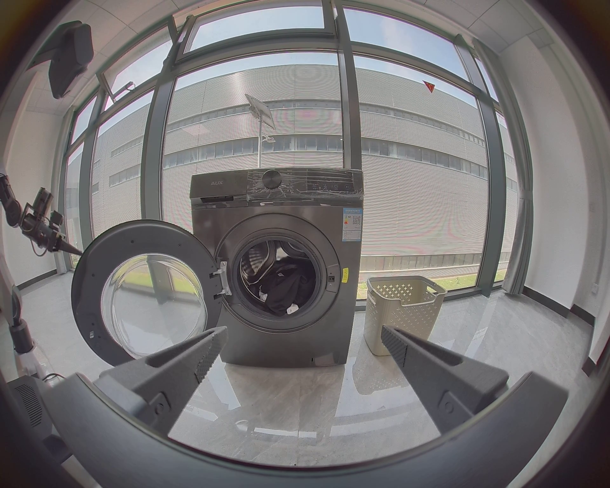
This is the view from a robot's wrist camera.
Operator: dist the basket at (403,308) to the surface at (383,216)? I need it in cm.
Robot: 61.5 centimeters
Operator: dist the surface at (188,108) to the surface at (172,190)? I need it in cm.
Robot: 70.1 centimeters
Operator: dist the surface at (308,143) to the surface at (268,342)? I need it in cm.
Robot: 113.6 centimeters
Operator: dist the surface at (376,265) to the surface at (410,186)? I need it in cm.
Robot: 60.2 centimeters
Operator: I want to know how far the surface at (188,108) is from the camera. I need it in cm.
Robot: 93.1 centimeters
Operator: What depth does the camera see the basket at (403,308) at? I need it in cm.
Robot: 62.3 centimeters
